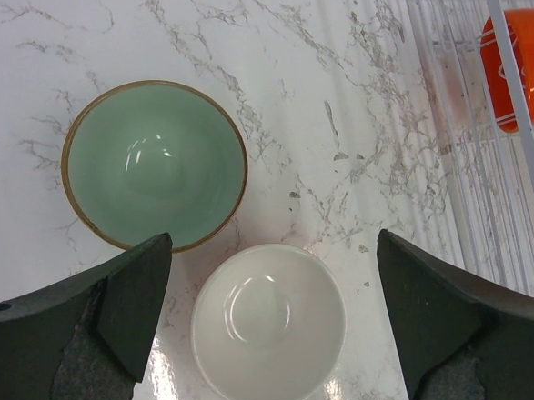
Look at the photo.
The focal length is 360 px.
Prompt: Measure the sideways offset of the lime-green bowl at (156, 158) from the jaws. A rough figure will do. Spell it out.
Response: Left nine centimetres

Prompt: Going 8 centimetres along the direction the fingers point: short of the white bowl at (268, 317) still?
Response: No

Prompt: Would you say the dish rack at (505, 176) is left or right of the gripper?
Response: Right

